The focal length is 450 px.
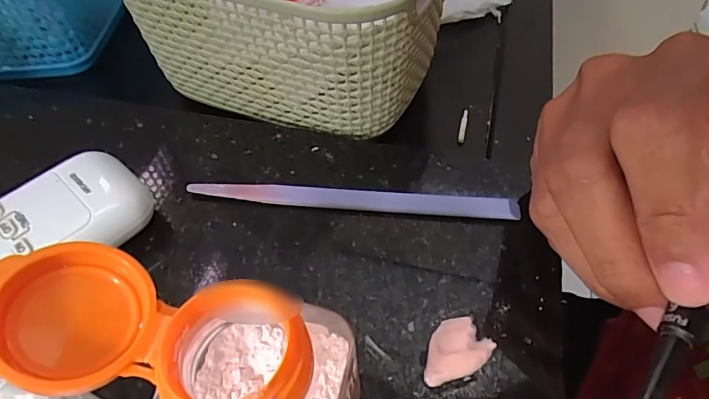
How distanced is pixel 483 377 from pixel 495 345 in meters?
0.012

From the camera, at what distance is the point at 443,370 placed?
14.6 cm

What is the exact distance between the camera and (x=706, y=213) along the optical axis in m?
0.104

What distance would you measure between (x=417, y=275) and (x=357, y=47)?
0.315 feet

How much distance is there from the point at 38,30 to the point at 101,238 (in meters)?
0.192

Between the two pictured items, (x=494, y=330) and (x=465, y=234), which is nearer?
(x=494, y=330)

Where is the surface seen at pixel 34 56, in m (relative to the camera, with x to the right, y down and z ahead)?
(-0.206, -0.092, 0.291)

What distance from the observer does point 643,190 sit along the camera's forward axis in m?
0.111

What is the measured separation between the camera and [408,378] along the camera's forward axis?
5.74 inches

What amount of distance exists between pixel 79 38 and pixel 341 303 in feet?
0.856

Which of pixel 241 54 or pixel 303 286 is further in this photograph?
pixel 241 54

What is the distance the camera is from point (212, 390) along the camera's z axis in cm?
11.7

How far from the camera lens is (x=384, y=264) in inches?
6.83

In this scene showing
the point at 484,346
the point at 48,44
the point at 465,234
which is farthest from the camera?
the point at 48,44

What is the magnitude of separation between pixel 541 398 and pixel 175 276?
136 millimetres

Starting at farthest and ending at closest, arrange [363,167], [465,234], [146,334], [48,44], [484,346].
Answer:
[48,44]
[363,167]
[465,234]
[484,346]
[146,334]

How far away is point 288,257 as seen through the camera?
0.178 metres

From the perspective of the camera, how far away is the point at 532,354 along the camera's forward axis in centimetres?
14.9

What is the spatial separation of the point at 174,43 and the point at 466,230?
0.175m

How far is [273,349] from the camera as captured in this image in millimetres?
125

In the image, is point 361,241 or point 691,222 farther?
point 361,241

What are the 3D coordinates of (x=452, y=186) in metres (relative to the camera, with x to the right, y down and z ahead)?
(0.043, -0.006, 0.196)

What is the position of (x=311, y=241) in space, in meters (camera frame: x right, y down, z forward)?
(-0.018, 0.017, 0.181)
